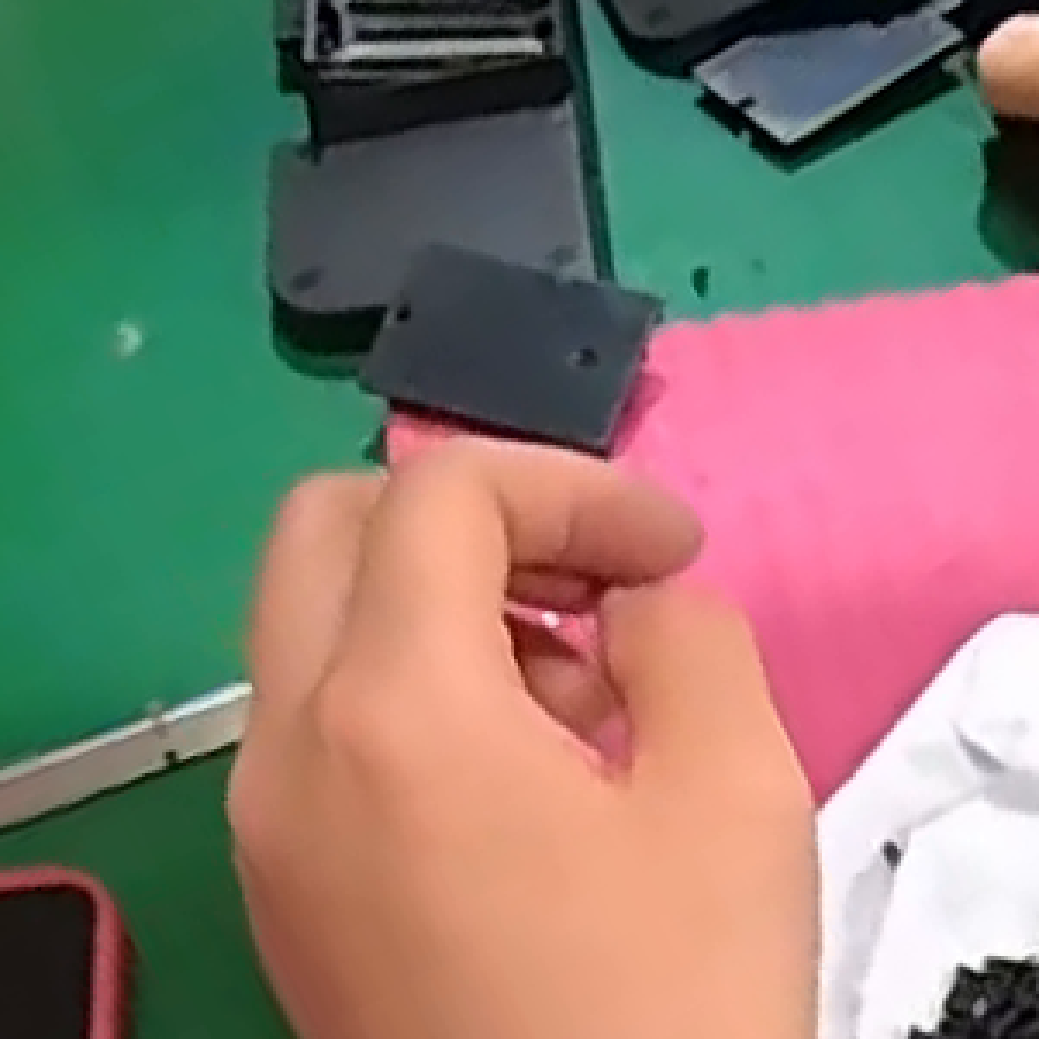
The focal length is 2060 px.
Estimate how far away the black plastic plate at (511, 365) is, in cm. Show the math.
Edges: (383, 320), (641, 376)
Actual size ≈ 5.4 cm
Apparent size = √((641 - 383)² + (376 - 320)²) = 264 px
Depth = focal length · actual size / apparent size = 2060 · 5.4 / 264 = 42.1 cm
